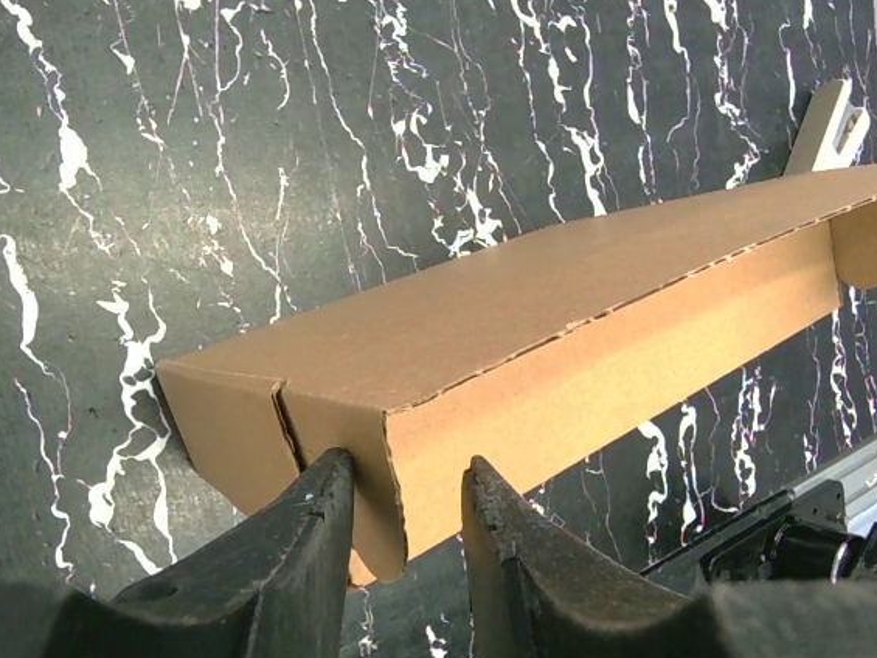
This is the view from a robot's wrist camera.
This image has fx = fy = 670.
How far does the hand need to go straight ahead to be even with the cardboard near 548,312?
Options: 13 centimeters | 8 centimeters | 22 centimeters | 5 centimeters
5 centimeters
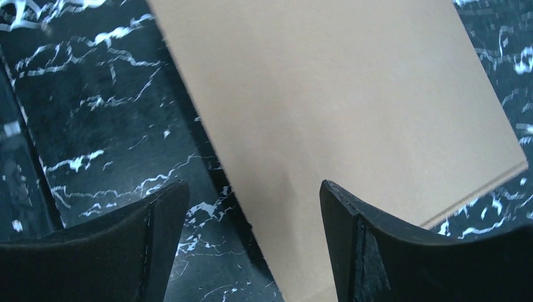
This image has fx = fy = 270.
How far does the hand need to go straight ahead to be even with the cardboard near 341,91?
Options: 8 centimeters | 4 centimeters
8 centimeters
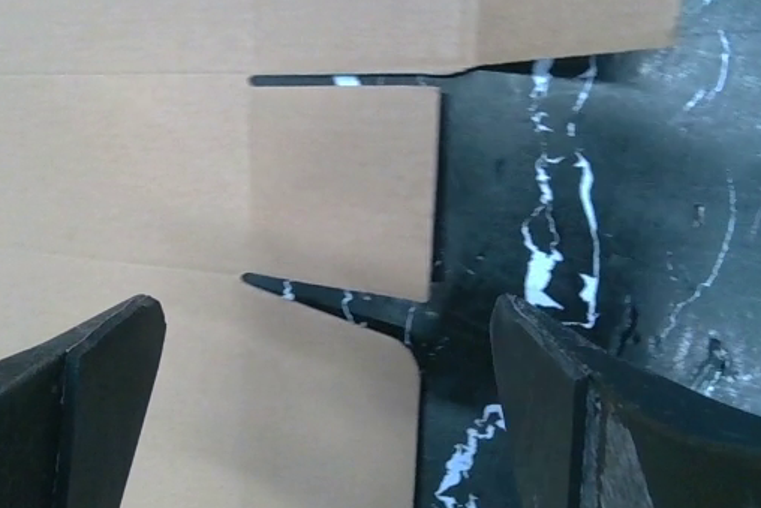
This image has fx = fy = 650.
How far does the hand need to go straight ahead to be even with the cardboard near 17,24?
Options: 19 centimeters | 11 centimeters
11 centimeters
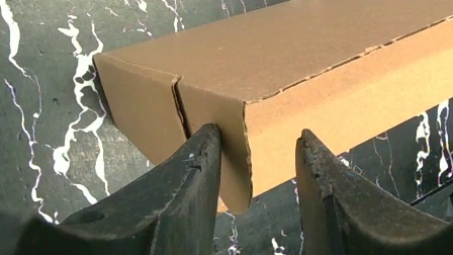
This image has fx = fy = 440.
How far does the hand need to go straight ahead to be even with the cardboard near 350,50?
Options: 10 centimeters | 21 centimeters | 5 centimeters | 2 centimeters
5 centimeters
